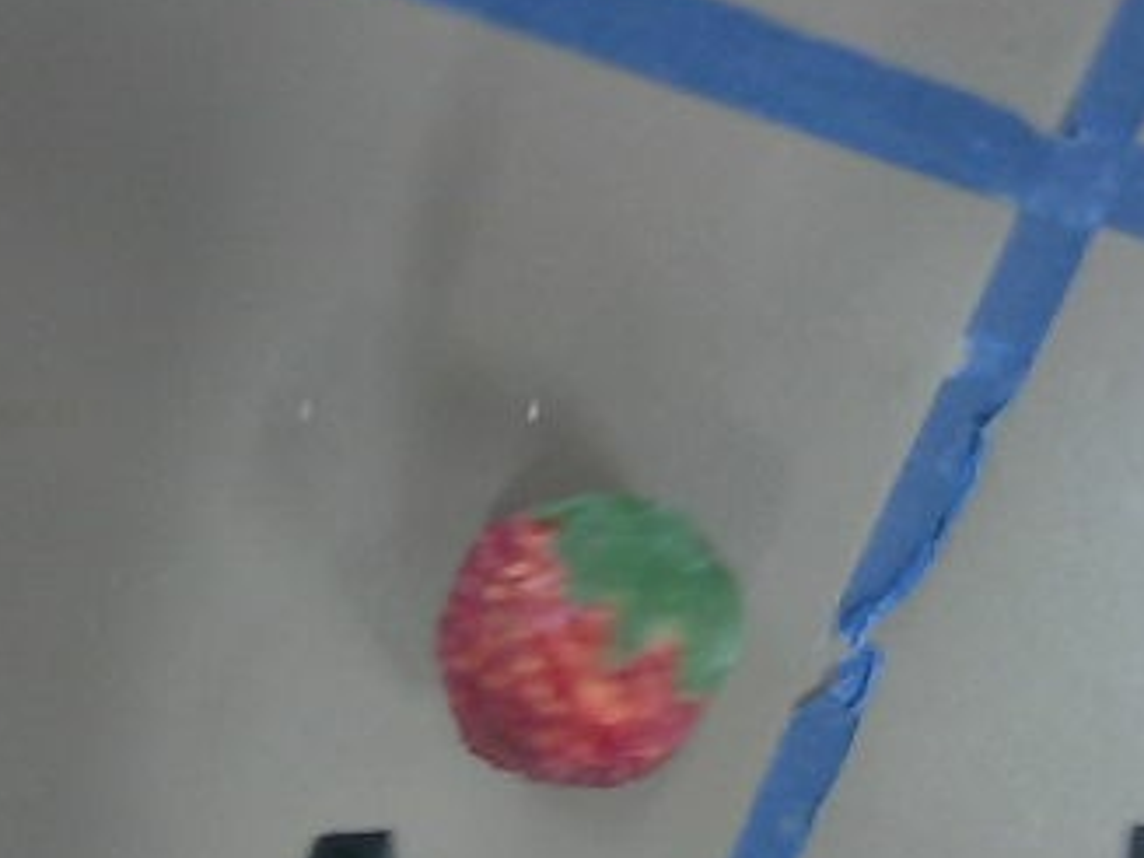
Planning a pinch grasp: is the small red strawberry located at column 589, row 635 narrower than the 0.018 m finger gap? no
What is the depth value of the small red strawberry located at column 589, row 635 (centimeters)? 18.3 cm
